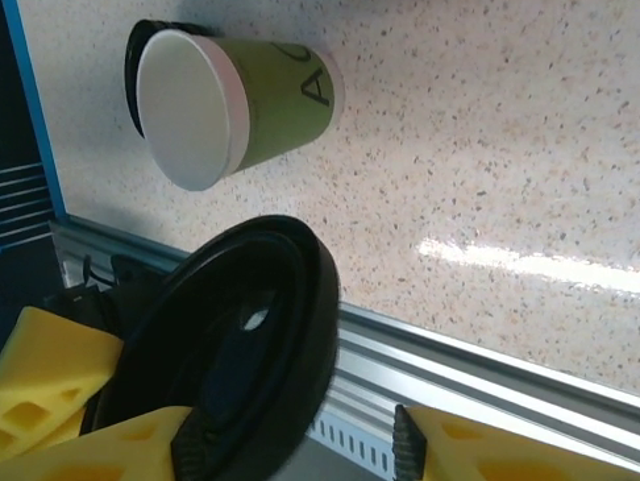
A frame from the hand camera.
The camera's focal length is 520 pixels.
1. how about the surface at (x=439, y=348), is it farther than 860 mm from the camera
Nope
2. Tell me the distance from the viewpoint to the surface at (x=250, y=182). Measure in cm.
It's 42.9 cm away.
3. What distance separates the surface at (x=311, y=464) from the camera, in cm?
Close to 50.1 cm.
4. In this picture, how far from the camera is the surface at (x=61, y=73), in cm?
Depth: 60.7 cm.
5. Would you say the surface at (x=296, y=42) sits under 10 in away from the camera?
Nope
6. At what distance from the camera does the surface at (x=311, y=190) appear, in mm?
The depth is 386 mm.
